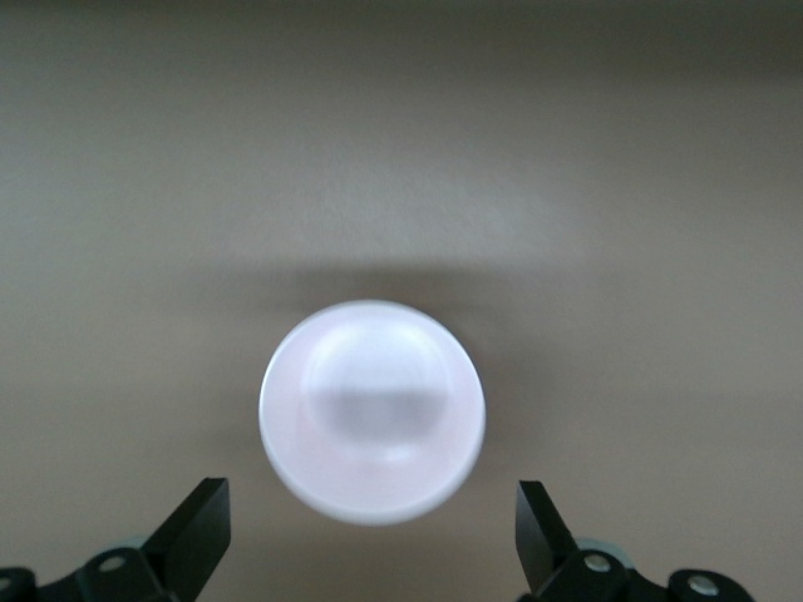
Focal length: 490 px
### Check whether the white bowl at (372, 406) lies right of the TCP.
no

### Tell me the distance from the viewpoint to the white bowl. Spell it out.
thirty centimetres

